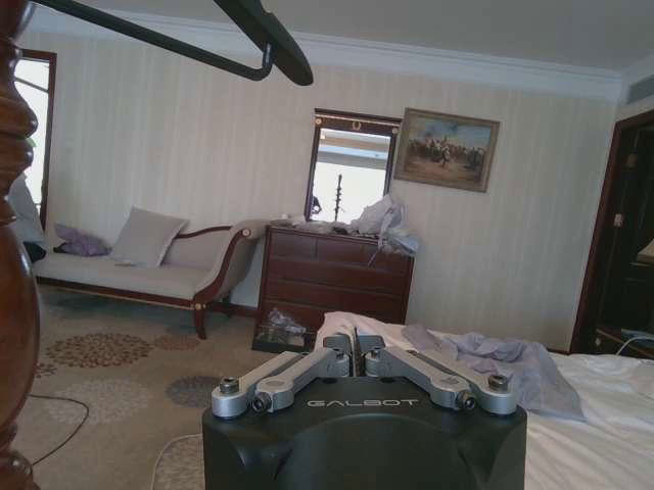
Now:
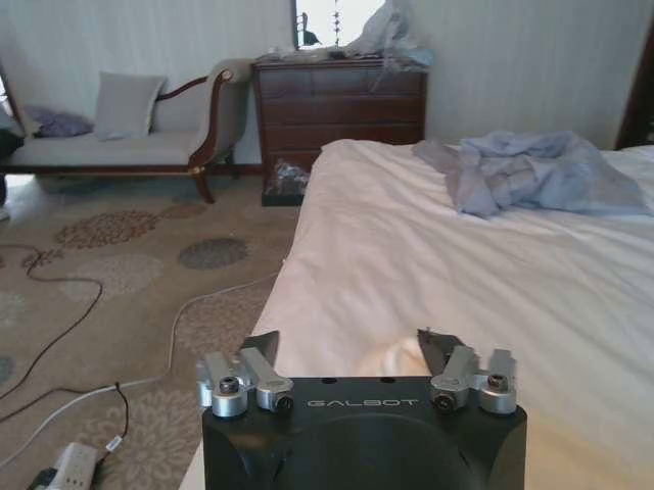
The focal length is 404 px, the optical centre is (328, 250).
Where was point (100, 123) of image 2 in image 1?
[118, 248]
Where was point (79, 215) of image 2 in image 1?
[74, 331]
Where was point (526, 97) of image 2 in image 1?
[495, 287]
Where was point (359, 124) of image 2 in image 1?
[350, 289]
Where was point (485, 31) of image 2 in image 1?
[462, 230]
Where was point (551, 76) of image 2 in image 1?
[515, 273]
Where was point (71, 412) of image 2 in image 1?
out of view
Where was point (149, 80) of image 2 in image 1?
[173, 220]
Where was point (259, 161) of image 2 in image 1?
[253, 305]
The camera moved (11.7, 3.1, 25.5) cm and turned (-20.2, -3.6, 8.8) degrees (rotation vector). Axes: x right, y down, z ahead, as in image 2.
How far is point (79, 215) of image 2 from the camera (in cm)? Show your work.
Same point in image 1: (74, 331)
Lens distortion: small
Corrected for the turn = (74, 331) rotated by (20.2, 3.6, -8.8) degrees = (117, 221)
Disparity in x = 117 - 79 = 38 px
Pixels from centre = 117 - 328 = -211 px
Depth = (focal length * move right - pixels from centre * move ahead) / disparity = (404 * 11.7 - (-211) * 25.5) / 38 = (4726.8 - (-5380.5)) / 38 = 10107.3 / 38 = 266.0 cm
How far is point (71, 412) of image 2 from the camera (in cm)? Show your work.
Same point in image 1: out of view, so can't triangulate
Depth: about 115.1 cm
